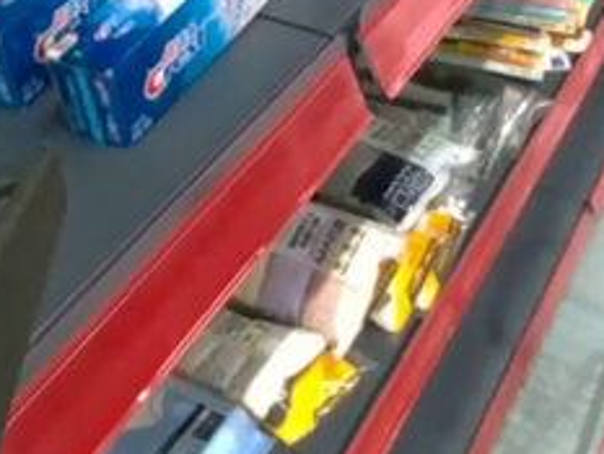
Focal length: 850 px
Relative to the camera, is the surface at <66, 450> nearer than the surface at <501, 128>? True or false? true
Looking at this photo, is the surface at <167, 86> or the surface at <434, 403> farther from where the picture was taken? the surface at <434, 403>
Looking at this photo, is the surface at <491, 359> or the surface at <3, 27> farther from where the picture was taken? the surface at <491, 359>
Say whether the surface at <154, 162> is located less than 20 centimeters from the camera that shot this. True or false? false
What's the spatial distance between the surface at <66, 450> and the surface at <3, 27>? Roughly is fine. 19 centimeters
